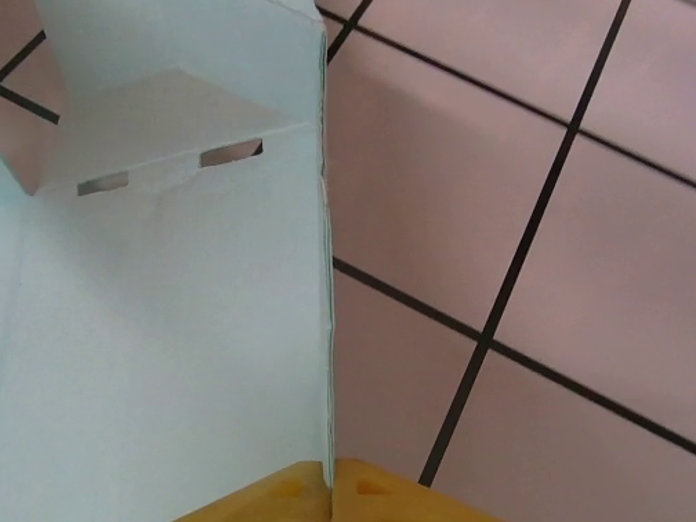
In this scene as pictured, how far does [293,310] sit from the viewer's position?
5.38 inches

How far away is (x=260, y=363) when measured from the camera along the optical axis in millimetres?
135

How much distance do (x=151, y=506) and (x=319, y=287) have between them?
69 mm

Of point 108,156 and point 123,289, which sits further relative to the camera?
point 108,156

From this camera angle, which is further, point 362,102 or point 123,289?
point 362,102

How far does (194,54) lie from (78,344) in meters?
0.10

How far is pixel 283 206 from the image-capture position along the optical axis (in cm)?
15.1

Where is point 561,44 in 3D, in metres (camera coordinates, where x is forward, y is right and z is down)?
(0.243, 0.091, -0.092)

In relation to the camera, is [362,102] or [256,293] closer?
[256,293]

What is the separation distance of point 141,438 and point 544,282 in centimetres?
14.0

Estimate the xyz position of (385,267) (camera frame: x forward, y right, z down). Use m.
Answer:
(0.187, 0.013, 0.002)

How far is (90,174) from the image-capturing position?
0.18 meters

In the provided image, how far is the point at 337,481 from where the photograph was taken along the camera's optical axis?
3.10 inches

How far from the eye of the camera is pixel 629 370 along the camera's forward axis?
0.603ft

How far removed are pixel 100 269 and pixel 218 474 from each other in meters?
0.07

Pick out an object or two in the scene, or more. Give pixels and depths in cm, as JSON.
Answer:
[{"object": "paper box", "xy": [151, 368], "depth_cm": 14.4}]

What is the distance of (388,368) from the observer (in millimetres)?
173

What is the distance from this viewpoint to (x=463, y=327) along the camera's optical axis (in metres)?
0.18
